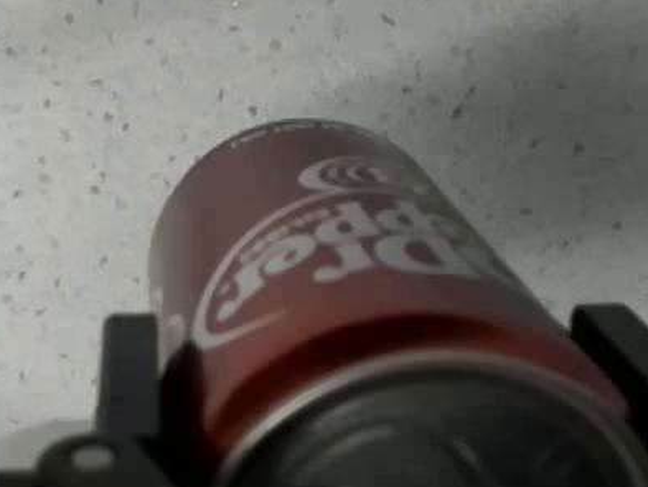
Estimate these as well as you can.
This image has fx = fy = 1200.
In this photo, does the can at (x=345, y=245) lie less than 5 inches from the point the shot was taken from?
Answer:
no
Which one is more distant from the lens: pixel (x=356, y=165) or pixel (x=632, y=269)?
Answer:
pixel (x=632, y=269)
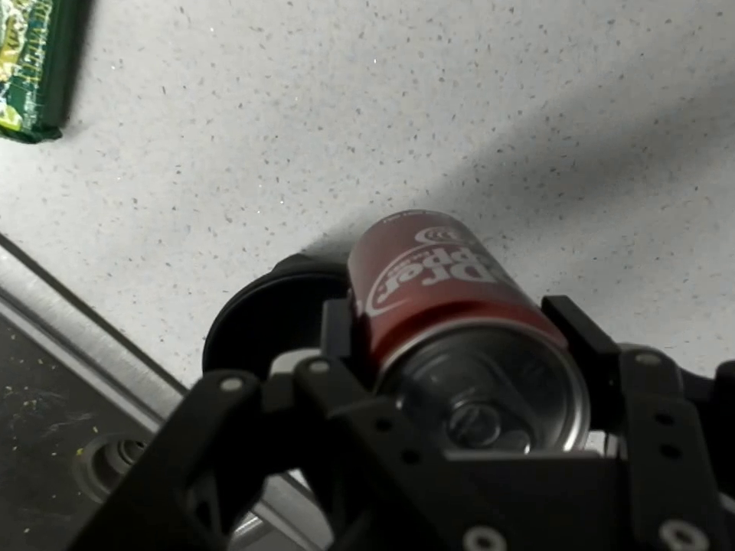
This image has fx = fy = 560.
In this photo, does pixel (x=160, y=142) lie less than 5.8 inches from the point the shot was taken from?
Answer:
no
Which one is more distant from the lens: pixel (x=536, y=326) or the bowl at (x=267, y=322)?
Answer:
the bowl at (x=267, y=322)
